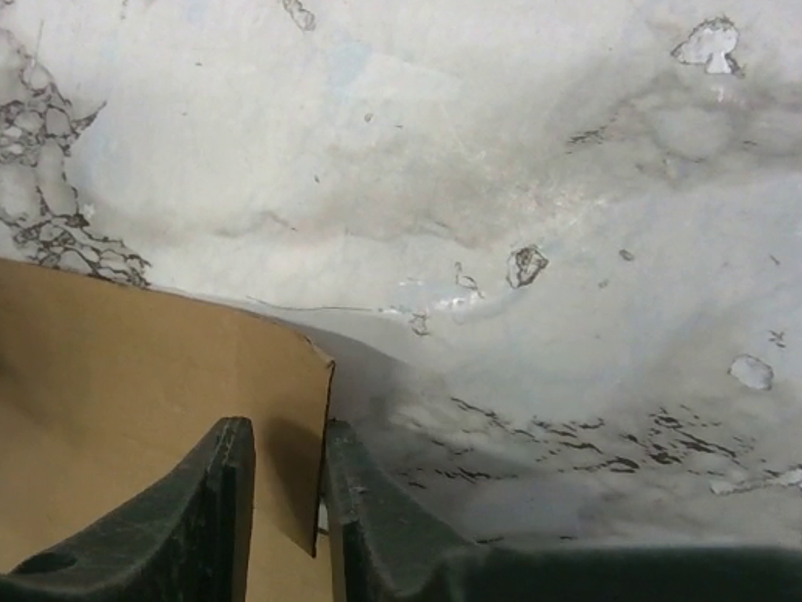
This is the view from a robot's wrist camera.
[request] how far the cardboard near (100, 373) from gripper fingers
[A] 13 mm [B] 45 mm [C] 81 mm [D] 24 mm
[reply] [C]
